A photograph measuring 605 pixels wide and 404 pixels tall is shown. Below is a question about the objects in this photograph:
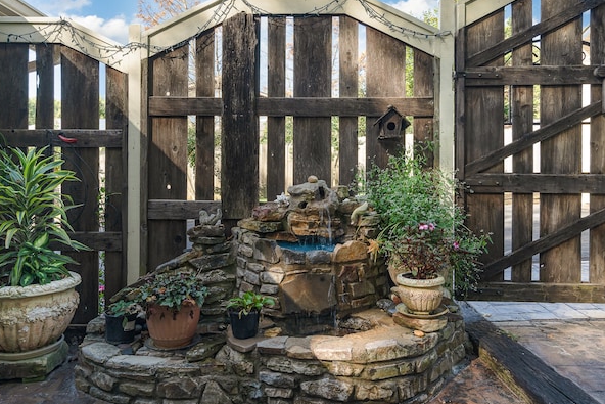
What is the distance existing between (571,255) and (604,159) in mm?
919

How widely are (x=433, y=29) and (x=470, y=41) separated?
0.36 metres

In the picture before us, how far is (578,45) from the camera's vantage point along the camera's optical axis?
11.4 feet

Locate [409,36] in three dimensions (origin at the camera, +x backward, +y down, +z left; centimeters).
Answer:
(-347, -150, -97)

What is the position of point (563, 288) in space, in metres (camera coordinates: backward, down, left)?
(-3.56, 0.79, -2.39)

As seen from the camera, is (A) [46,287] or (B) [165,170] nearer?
(A) [46,287]

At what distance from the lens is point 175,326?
2.60 meters

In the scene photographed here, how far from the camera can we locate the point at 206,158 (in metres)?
3.52

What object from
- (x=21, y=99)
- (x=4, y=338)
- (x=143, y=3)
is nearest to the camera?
(x=4, y=338)

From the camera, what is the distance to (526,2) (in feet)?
11.4

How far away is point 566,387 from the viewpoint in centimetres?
225

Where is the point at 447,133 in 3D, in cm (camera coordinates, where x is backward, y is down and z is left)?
(-348, -62, -131)

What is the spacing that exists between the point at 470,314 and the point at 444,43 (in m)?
2.43

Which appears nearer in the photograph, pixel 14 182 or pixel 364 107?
pixel 14 182

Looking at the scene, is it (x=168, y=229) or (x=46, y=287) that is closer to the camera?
(x=46, y=287)

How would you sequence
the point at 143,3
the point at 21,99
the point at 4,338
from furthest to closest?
the point at 143,3, the point at 21,99, the point at 4,338

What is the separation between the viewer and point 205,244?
314 cm

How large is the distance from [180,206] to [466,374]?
264 cm

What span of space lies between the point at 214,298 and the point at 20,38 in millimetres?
2878

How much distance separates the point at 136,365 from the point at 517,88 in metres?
3.81

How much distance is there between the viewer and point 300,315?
2740mm

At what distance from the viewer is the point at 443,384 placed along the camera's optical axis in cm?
253

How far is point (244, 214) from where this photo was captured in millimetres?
3481
